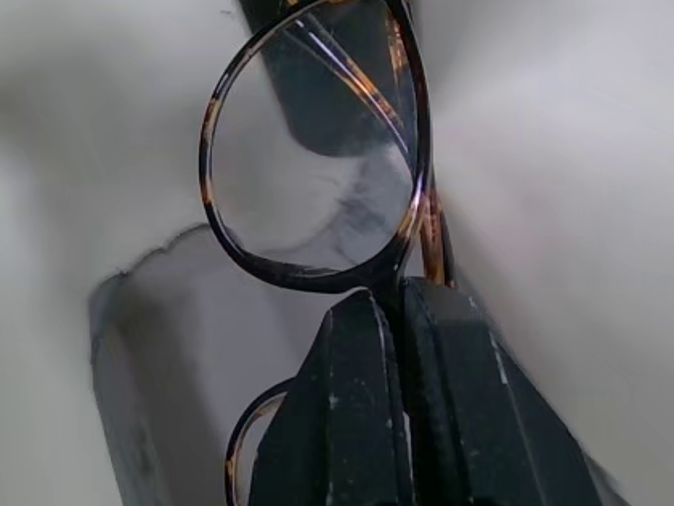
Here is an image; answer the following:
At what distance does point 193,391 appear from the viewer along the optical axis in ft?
0.69

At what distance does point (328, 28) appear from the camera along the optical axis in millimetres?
124

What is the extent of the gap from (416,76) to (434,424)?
0.07 metres

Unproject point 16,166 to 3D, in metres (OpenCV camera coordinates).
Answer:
(-0.152, -0.041, 0.296)

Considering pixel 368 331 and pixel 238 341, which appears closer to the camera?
pixel 368 331

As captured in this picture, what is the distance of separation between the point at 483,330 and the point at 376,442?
2.1cm

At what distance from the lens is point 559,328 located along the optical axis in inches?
7.86

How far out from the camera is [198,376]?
0.21 m

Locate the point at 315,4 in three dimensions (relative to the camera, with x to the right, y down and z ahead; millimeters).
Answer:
(-4, -47, 121)

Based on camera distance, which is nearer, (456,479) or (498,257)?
(456,479)

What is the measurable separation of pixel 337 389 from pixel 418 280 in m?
0.03

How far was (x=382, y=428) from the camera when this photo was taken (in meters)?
0.06

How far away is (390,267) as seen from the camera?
98 millimetres

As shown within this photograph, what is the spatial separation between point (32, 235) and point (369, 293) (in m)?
0.23

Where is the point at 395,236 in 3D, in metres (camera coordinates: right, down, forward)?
(0.009, -0.003, 0.100)

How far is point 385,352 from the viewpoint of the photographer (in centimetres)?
7.4

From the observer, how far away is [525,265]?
0.704ft

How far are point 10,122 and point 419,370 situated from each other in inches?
12.15

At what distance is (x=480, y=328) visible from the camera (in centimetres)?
7.6
